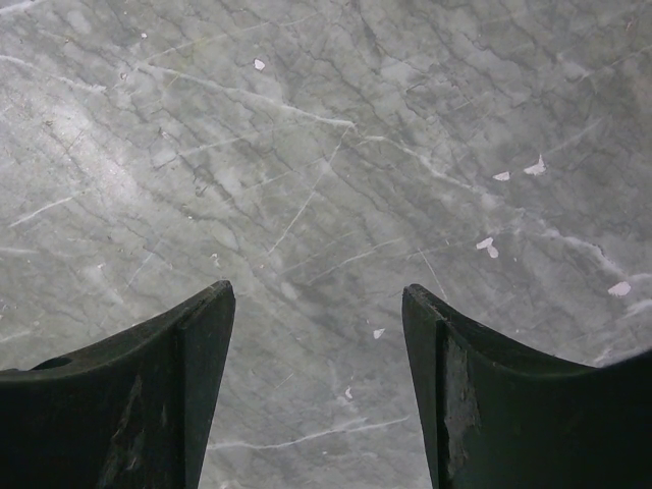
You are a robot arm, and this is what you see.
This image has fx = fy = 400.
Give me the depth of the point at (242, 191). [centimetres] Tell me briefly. 17.9 cm or so.
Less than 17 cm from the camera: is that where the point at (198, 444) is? yes
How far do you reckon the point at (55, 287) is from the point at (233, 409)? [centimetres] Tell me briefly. Just about 10.4 cm.
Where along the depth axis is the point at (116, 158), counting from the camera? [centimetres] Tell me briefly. About 17.4 cm.
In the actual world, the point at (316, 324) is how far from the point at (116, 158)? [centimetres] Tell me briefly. About 11.8 cm apart.
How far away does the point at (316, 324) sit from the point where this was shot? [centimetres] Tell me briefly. Its depth is about 19.5 cm.
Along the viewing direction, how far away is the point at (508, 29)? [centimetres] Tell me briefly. It's roughly 16.8 cm from the lens.
